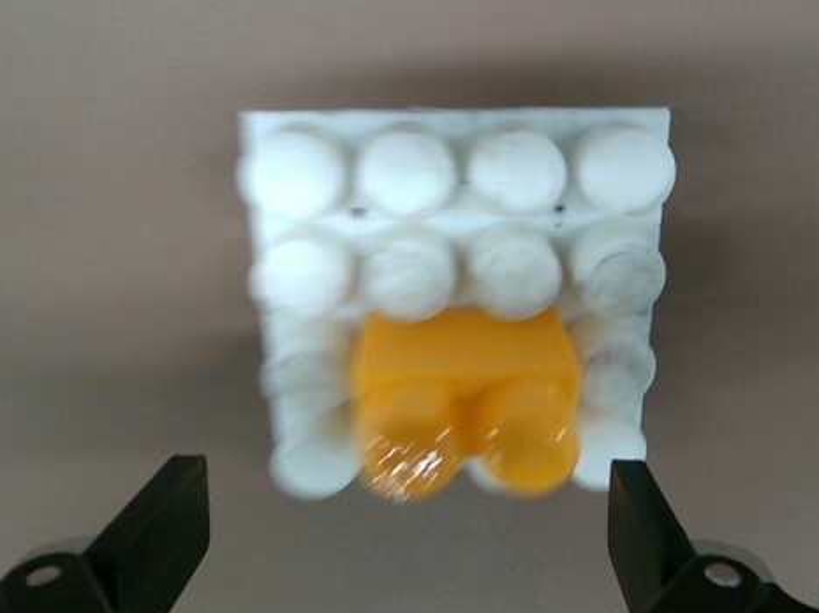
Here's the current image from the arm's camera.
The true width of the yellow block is 6.2cm.
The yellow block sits 18.9cm from the camera.
